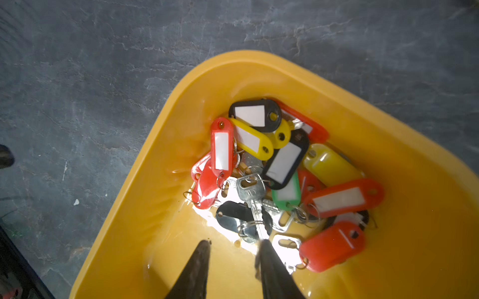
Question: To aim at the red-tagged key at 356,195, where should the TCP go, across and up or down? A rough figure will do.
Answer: right by 0.08 m; up by 0.01 m

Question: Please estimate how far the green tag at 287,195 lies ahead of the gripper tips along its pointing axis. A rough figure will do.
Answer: about 0.04 m

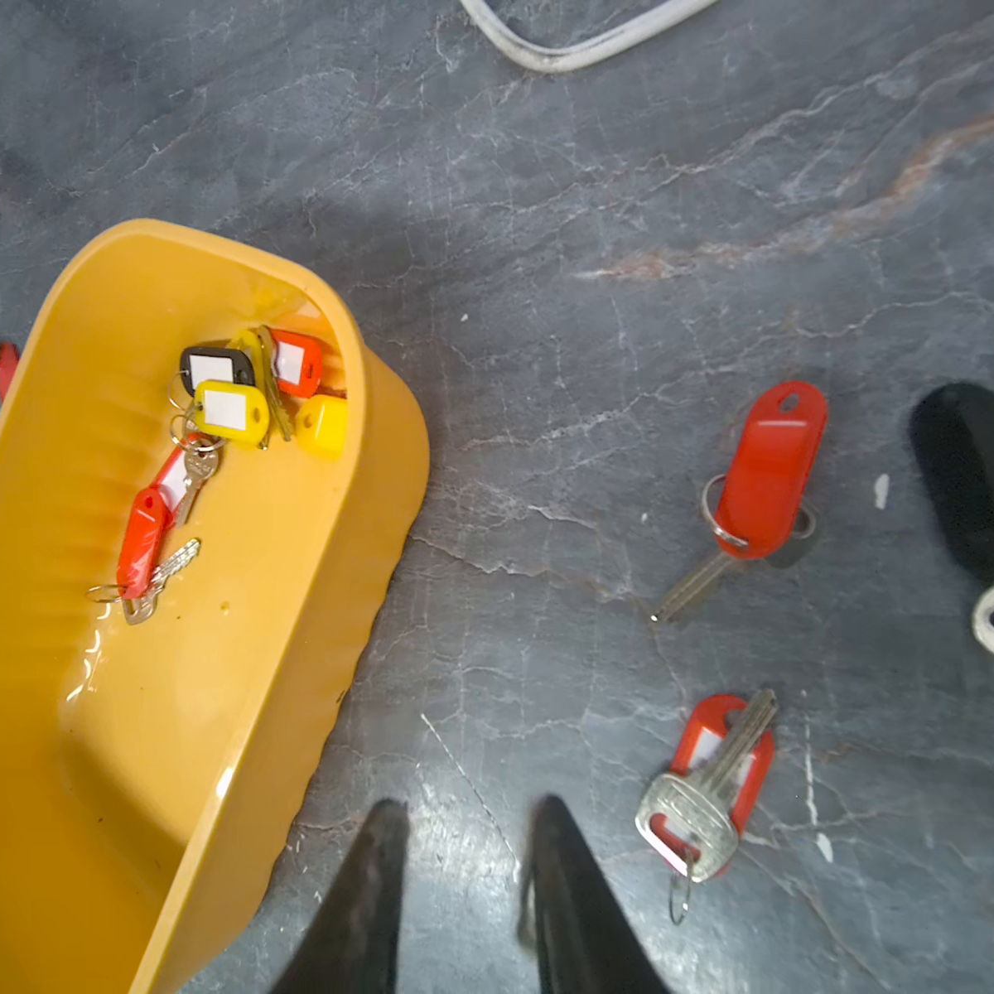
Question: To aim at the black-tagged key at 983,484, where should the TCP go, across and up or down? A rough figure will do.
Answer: right by 0.13 m; up by 0.03 m

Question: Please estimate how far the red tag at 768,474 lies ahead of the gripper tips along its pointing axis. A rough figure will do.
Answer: about 0.08 m

